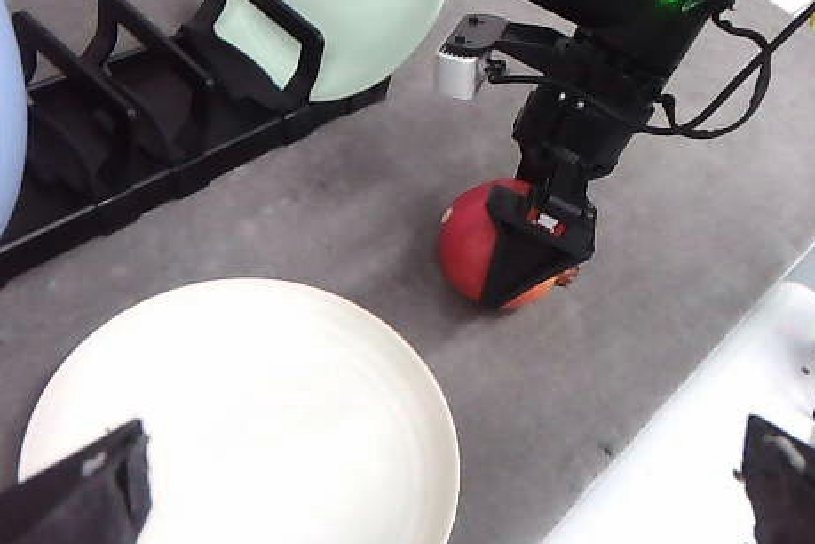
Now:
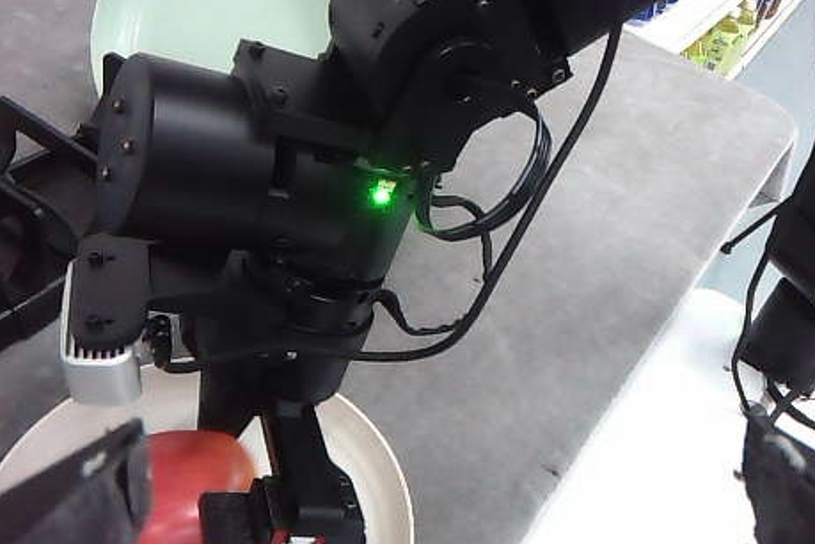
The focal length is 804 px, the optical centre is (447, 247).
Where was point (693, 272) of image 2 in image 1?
[785, 263]
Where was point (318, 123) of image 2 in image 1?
moved
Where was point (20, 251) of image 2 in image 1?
[109, 149]
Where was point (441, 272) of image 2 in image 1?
hidden
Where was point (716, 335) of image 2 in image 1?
[800, 333]
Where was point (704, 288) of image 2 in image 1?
[794, 282]
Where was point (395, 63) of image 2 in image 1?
moved
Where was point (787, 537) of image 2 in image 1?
on the gripper
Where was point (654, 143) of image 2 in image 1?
[765, 118]
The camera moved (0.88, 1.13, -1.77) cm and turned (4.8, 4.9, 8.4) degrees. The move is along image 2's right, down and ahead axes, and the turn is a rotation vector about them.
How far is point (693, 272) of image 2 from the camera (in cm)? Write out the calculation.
Match in image 1: (785, 263)
Lens distortion: small
With the camera's turn undone = (785, 263) rotated by (-4.8, -4.9, -8.4) degrees = (711, 286)
Shift in x = 711 - 693 = 18 px
Pixels from centre = 711 - 447 = 264 px
Depth = (focal length * move right - pixels from centre * move ahead) / shift = (804 * 0.88 - 264 * (-1.77)) / 18 = (707.52 - (-467.28)) / 18 = 1174.8 / 18 = 65.3 cm
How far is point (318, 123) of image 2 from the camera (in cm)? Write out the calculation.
Match in image 1: it moved, so can't triangulate
Depth ≈ 26.2 cm
